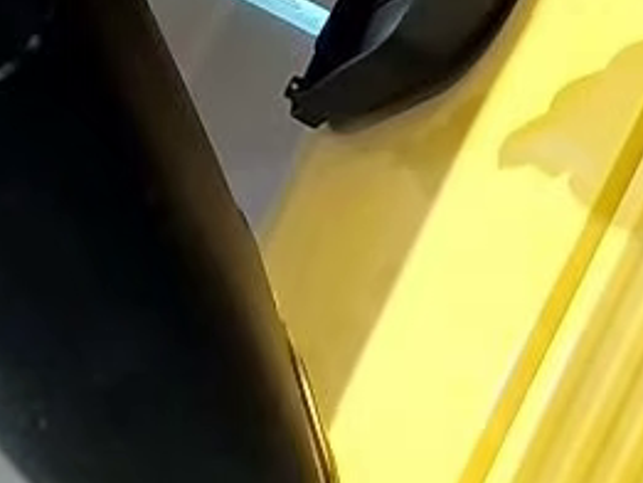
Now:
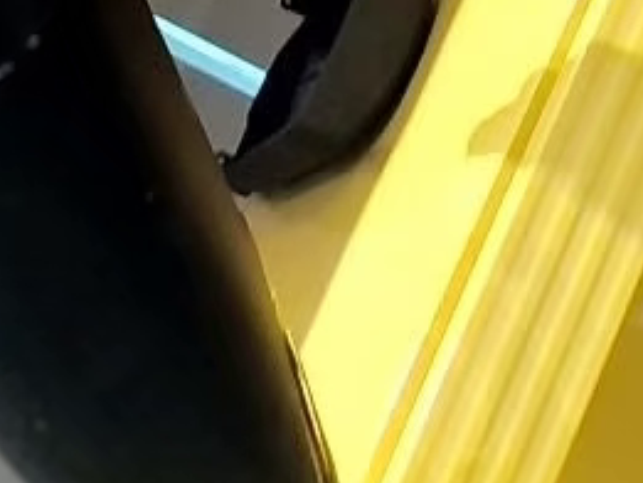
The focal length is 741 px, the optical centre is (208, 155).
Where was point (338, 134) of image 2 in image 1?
[438, 47]
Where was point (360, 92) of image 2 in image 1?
[465, 3]
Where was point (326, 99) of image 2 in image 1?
[426, 11]
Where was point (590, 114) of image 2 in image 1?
out of view
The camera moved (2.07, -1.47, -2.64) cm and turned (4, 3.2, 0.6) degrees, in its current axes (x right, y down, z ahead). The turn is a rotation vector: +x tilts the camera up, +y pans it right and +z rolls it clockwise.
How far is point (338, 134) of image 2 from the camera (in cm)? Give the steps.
Same point in image 1: (438, 47)
Lens distortion: small
With the camera's turn undone = (438, 47) rotated by (-4, -3.2, -0.6) degrees = (391, 99)
Parallax in x = 391 - 338 = 53 px
Pixels from centre = 391 - 208 = 183 px
Depth = (focal length * move right - pixels from centre * move ahead) / parallax = (741 * 2.07 - 183 * (-2.64)) / 53 = (1533.87 - (-483.12)) / 53 = 2016.99 / 53 = 38.1 cm
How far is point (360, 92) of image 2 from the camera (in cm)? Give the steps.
Same point in image 1: (465, 3)
Lens distortion: small
With the camera's turn undone = (465, 3) rotated by (-4, -3.2, -0.6) degrees = (415, 56)
Parallax in x = 415 - 360 = 55 px
Pixels from centre = 415 - 208 = 207 px
Depth = (focal length * move right - pixels from centre * move ahead) / parallax = (741 * 2.07 - 207 * (-2.64)) / 55 = (1533.87 - (-546.48)) / 55 = 2080.35 / 55 = 37.8 cm
